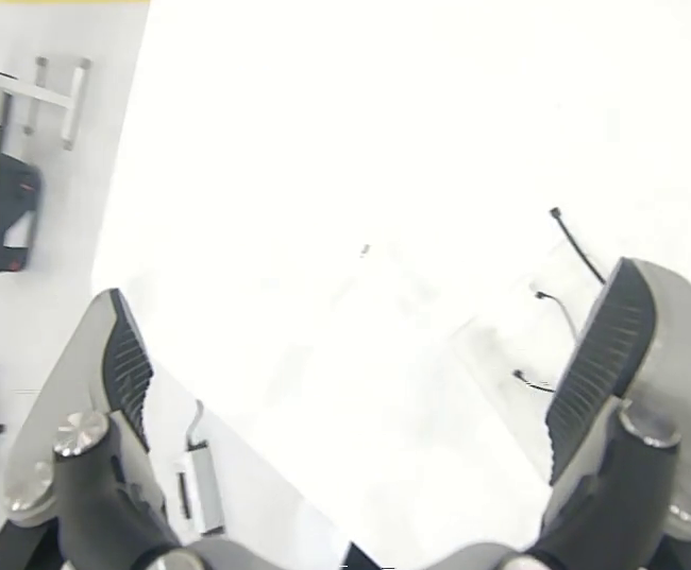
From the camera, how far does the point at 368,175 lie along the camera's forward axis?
0.372 meters

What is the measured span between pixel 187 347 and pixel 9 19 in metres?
4.086

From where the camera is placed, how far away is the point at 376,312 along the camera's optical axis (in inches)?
14.27

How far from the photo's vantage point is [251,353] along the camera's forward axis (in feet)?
1.493

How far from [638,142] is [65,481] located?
28.8cm

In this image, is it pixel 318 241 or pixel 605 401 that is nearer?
pixel 605 401

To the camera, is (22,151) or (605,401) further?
(22,151)

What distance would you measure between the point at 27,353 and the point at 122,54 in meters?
1.821

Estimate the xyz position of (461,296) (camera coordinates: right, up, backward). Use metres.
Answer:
(0.078, -0.007, -0.317)

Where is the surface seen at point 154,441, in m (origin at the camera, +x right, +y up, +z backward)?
(-0.736, -0.598, -1.878)

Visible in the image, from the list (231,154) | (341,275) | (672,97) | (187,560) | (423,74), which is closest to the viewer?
(187,560)

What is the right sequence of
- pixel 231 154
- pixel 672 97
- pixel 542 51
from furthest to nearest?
pixel 231 154 → pixel 542 51 → pixel 672 97

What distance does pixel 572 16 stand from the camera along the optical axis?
272 mm

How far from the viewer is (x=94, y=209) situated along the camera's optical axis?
2.355 metres

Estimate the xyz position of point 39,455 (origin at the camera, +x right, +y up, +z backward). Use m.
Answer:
(-0.053, -0.029, -0.085)

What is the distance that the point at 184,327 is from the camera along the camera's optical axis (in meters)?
0.530

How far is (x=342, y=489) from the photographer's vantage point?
37.5 centimetres

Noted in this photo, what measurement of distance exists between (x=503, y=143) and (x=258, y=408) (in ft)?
1.011

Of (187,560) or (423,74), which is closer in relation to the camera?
(187,560)

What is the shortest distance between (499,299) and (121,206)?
21.39 inches

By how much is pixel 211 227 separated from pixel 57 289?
2.526 m

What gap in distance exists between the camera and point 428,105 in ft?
1.107

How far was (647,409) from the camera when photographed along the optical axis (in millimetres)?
74
